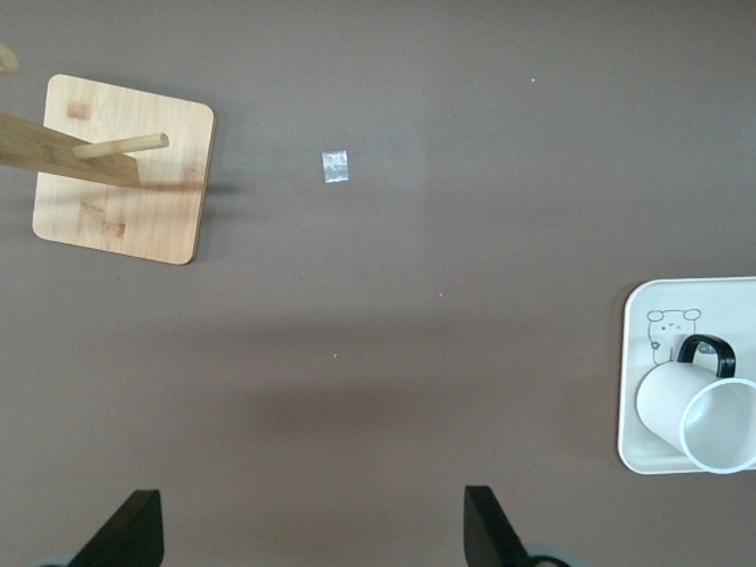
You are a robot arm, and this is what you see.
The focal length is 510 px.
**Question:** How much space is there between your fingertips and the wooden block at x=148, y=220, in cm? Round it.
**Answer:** 42 cm.

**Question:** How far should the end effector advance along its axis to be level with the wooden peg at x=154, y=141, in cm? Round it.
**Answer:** Approx. 20 cm.

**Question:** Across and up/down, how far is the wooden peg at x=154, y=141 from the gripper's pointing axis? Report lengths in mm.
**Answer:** It's 124 mm left and 159 mm up.

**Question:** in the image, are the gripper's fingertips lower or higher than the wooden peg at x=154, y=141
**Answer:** In the image, the gripper's fingertips appear lower than the wooden peg at x=154, y=141.

